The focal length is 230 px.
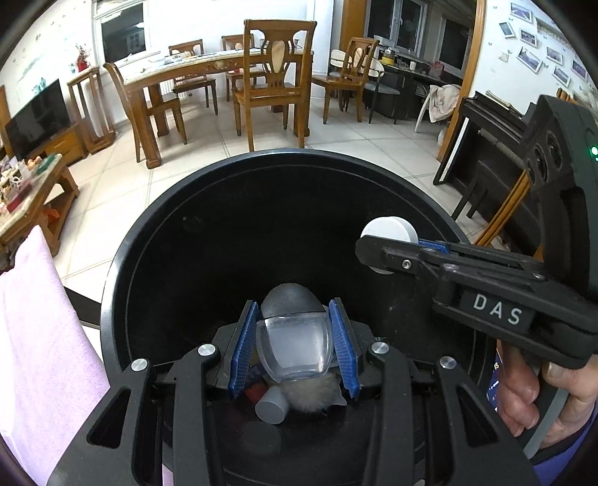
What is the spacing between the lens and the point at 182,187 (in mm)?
176

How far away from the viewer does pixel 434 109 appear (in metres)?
1.733

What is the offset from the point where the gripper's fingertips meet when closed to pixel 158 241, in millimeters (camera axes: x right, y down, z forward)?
(-109, -42, 32)

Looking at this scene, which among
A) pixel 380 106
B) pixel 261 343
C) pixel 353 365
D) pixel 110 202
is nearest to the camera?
pixel 353 365

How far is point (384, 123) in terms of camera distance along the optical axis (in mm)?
2325

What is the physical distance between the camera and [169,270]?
0.577 feet

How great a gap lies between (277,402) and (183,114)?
3.085 m

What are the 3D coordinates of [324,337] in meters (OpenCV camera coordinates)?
(0.015, 0.044, 0.111)

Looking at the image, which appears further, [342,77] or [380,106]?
[380,106]

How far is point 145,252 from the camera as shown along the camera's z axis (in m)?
0.150

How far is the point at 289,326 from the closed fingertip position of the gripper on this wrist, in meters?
0.017

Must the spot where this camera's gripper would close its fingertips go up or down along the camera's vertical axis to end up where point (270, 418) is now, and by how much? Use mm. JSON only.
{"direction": "down", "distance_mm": 181}

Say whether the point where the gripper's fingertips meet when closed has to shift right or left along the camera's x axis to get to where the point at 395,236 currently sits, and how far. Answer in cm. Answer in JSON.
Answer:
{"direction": "right", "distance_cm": 6.5}

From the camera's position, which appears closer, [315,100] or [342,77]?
[342,77]

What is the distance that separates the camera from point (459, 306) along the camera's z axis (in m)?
0.066

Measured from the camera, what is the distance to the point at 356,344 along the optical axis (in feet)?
0.261

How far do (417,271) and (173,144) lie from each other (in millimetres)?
2242

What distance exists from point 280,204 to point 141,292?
158 mm

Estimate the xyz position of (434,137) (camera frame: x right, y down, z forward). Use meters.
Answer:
(1.812, -1.470, 2.341)

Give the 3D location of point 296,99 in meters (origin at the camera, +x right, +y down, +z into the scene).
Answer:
(0.015, -1.064, 1.389)

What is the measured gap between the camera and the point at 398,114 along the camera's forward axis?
95.45 inches

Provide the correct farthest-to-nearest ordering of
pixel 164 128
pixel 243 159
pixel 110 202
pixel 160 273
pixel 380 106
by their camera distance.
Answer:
pixel 380 106
pixel 164 128
pixel 110 202
pixel 243 159
pixel 160 273

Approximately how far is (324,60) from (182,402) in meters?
3.534

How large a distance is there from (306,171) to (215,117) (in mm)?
2530

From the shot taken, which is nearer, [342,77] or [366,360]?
[366,360]

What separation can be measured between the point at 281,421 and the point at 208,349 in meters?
0.244

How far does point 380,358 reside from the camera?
68mm
